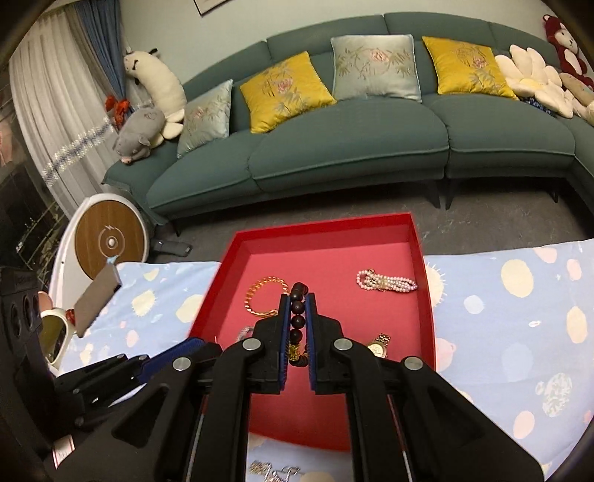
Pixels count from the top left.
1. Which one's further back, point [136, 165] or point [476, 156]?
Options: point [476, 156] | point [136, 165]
point [136, 165]
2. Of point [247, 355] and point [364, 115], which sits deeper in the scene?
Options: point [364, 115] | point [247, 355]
point [364, 115]
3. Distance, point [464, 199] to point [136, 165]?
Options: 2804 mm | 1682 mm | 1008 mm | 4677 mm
1682 mm
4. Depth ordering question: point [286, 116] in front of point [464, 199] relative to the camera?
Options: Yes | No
No
